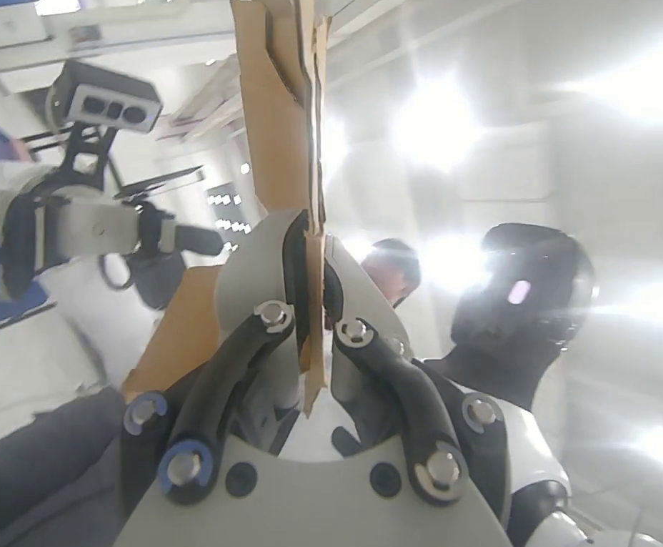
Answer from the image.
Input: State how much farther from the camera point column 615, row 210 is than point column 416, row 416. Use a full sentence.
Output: Relative to point column 416, row 416, point column 615, row 210 is further back by 3.74 m.
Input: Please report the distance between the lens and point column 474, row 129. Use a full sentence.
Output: From the look of it, point column 474, row 129 is 4.77 m from the camera.
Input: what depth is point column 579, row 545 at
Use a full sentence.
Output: The camera is separated from point column 579, row 545 by 0.31 m.
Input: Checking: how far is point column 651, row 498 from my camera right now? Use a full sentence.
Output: The camera's distance to point column 651, row 498 comes out to 3.83 m.
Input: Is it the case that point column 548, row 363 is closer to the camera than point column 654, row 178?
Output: Yes
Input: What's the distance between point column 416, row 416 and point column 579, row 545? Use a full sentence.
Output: Point column 416, row 416 and point column 579, row 545 sit about 0.38 m from each other.
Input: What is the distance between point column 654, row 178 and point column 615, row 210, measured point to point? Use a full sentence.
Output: The 3D distance between point column 654, row 178 and point column 615, row 210 comes to 0.48 m.
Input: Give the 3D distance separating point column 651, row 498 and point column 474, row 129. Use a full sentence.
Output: Taking depth into account, point column 651, row 498 and point column 474, row 129 are 4.97 m apart.
